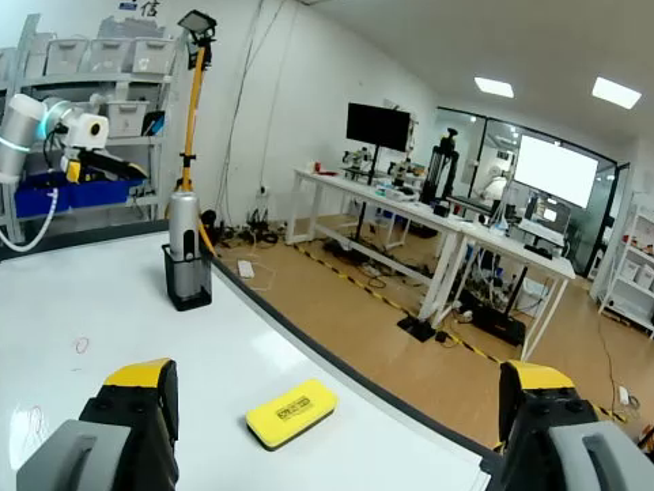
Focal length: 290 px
dist point <540, 147> to point <487, 293> (metres): 1.47
point <482, 414> observed depth (metres): 1.16
distance camera to point <184, 423> (metres): 0.25
depth of point <540, 147> (metres): 1.50
d(point <150, 49>, point <184, 423>) (metres): 1.91
